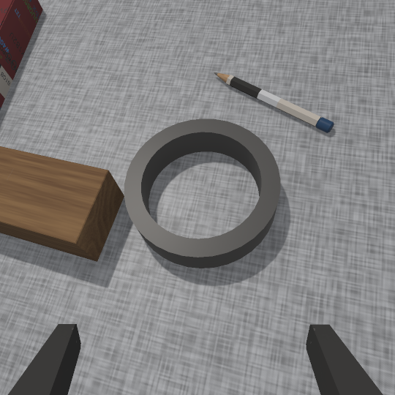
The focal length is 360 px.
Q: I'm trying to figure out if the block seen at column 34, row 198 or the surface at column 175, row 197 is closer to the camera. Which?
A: The block seen at column 34, row 198
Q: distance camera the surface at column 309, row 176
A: Approx. 25.2 cm
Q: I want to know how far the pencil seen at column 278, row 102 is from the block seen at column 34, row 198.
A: Approx. 18.3 cm
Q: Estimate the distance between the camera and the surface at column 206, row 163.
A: Approx. 26.4 cm
